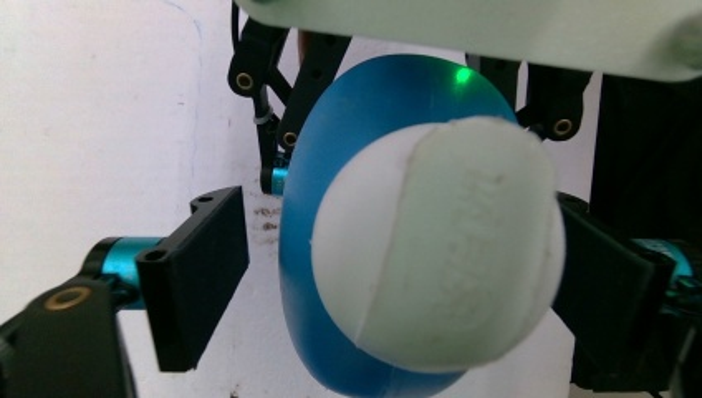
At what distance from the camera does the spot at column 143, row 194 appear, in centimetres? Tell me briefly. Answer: The spot at column 143, row 194 sits about 27.2 cm away.
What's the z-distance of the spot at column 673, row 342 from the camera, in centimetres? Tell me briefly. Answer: Looks like 6.1 cm.
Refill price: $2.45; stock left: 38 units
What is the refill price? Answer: $2.45
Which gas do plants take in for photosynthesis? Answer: Carbon dioxide
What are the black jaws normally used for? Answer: Gripping and holding objects
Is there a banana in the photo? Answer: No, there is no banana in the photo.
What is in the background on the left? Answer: There is a plain, whitish surface with a few dark marks on it.
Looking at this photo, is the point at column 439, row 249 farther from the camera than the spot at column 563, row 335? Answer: no
